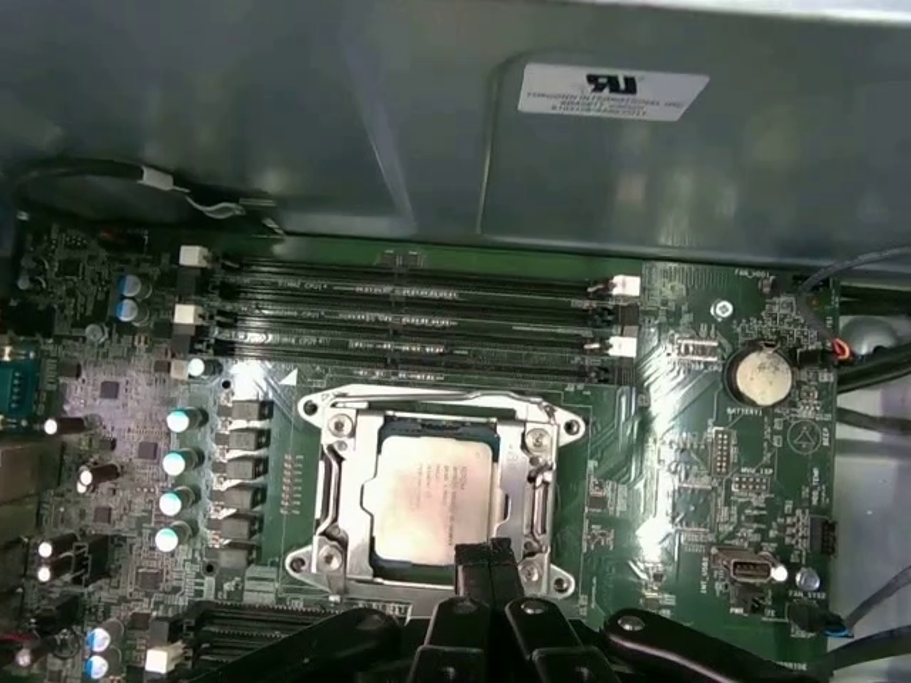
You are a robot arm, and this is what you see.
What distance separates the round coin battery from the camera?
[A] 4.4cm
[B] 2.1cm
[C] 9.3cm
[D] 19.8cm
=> D
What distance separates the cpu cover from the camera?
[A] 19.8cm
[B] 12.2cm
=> A
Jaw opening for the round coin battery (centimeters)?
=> 2.4cm
